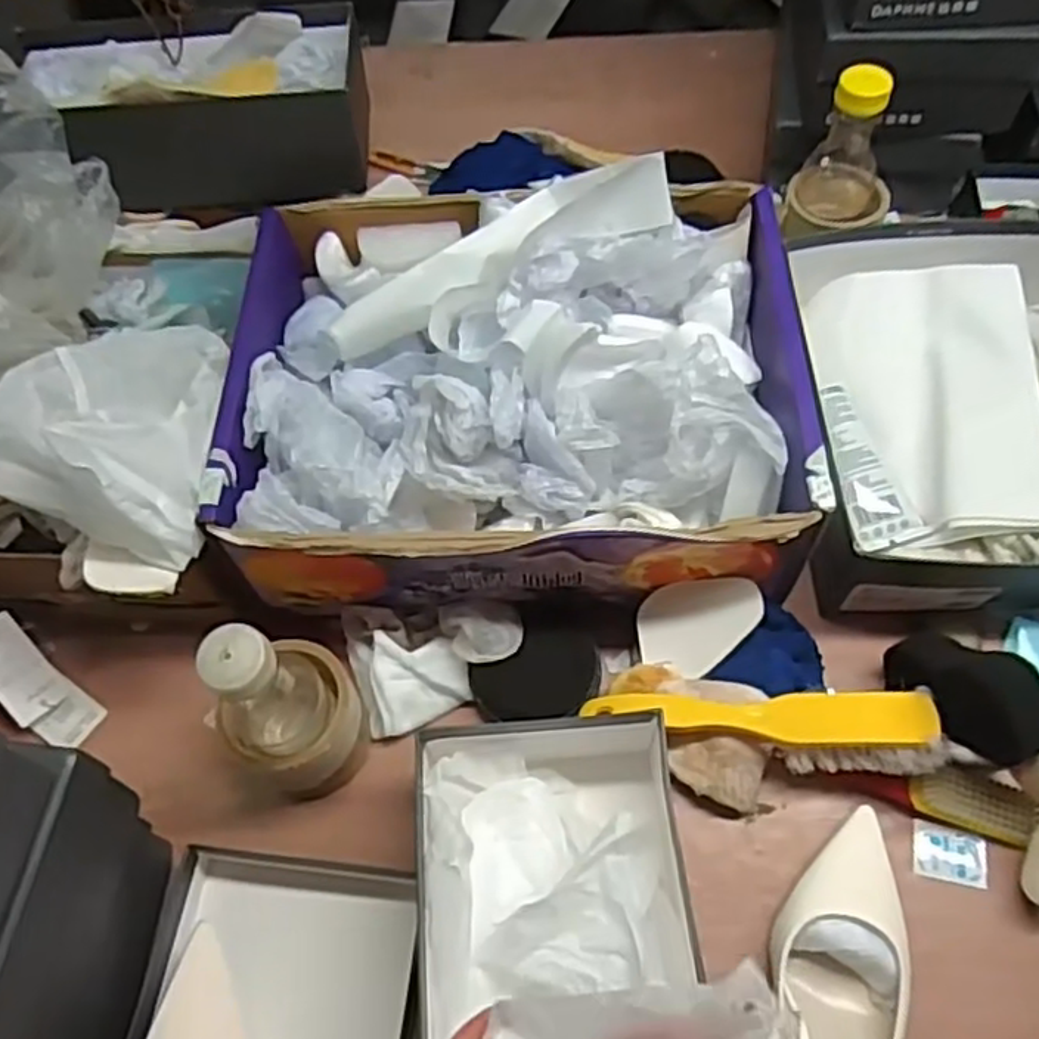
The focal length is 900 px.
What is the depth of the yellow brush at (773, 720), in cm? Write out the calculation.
Edges: (581, 714), (939, 716)
True span across the line of sight ≈ 23.9 cm
Span in the image = √((939 - 581)² + (716 - 714)²) = 358 px
Distance from the camera = focal length × true span / span in the image = 900 × 23.9 / 358 = 60.1 cm
